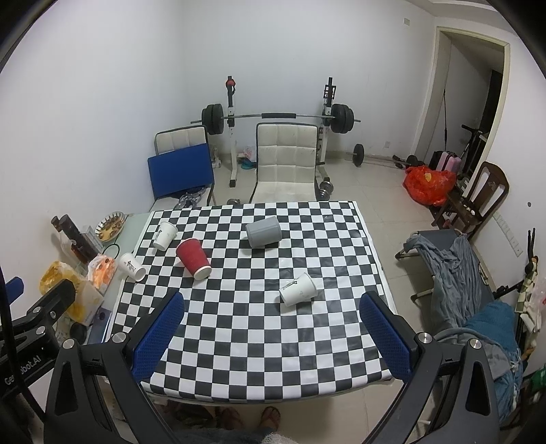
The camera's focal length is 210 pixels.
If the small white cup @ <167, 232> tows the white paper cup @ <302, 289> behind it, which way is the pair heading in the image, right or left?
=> left
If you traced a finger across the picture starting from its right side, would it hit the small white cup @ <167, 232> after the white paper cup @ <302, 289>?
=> yes
